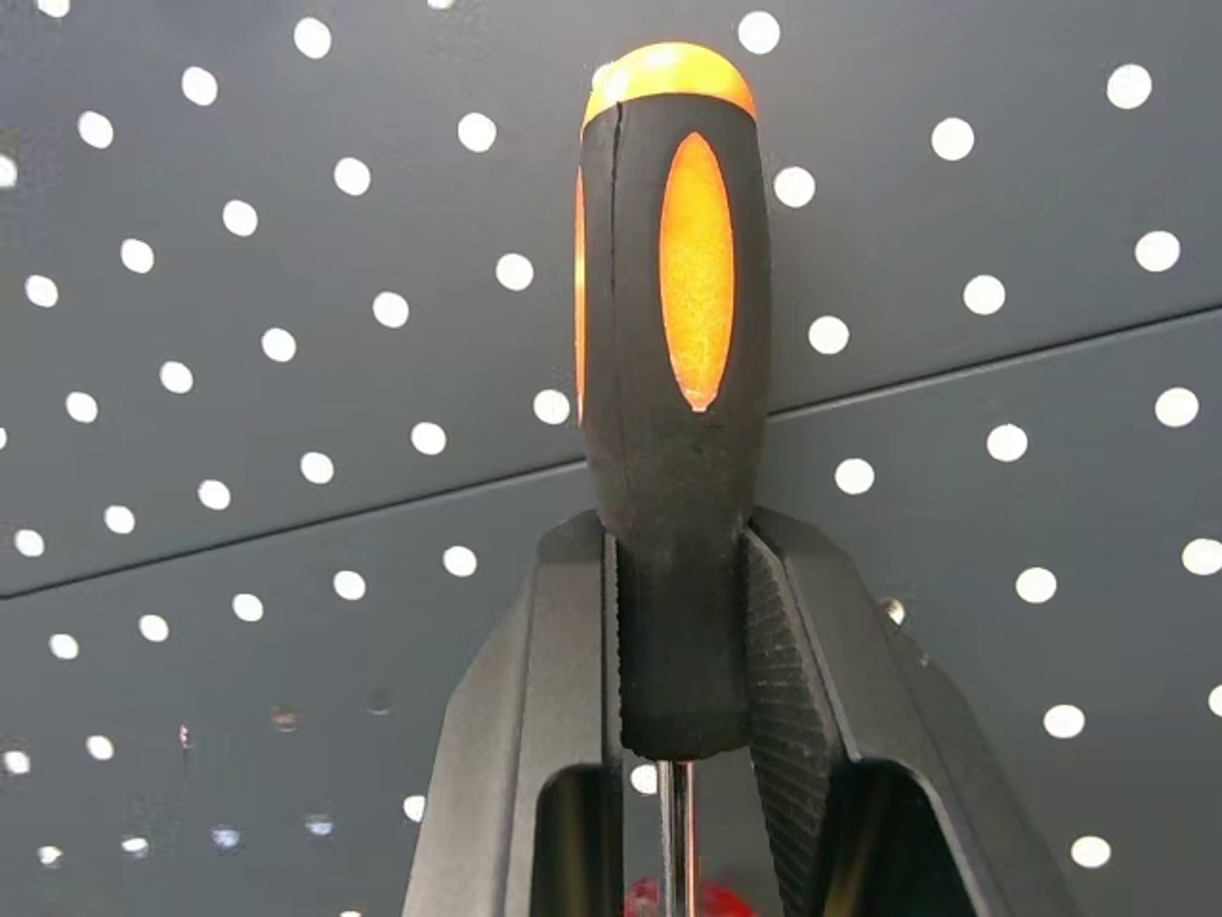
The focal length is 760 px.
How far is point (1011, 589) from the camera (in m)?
0.126
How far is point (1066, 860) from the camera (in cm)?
12.9
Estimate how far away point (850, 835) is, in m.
0.062
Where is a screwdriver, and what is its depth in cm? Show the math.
Pixel: (673, 363)
Edge pixels: (594, 480), (753, 480)
Size in the image = 753 - 594 = 159 px
Real size ≈ 1.8 cm
Distance = focal length * real size / size in the image = 760 * 1.8 / 159 = 8.6 cm
